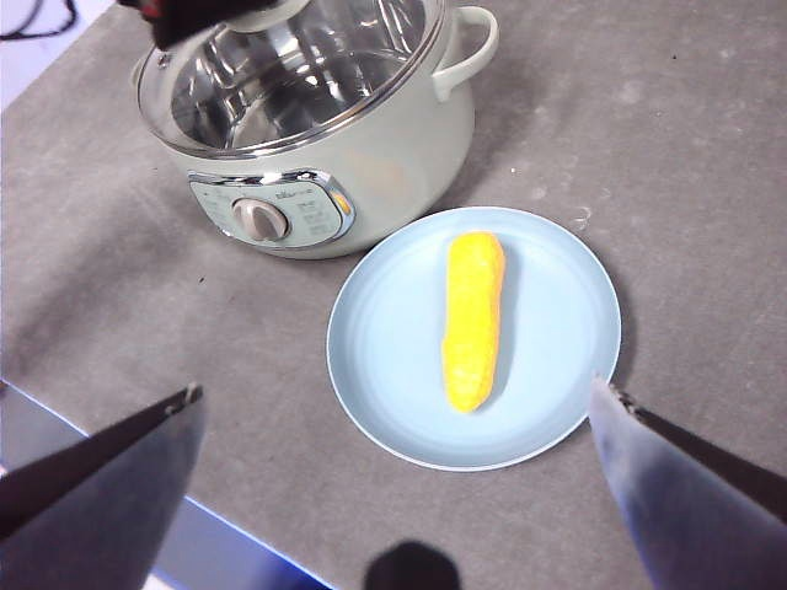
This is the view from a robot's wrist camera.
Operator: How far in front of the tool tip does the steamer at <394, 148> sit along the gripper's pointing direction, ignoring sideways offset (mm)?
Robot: Around 277 mm.
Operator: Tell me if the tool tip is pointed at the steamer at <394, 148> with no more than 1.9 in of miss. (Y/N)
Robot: Y.
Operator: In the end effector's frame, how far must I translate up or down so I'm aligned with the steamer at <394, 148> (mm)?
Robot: 28 mm up.
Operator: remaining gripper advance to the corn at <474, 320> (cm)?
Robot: Around 22.0 cm.
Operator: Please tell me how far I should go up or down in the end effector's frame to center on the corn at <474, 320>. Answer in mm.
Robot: 77 mm down.
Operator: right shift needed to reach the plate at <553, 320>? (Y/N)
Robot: Y.
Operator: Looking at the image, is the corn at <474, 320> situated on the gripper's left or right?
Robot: Right.
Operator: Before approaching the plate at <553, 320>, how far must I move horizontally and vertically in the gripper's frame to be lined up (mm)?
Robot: 105 mm right, 85 mm down.
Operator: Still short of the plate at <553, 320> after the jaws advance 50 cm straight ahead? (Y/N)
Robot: N.
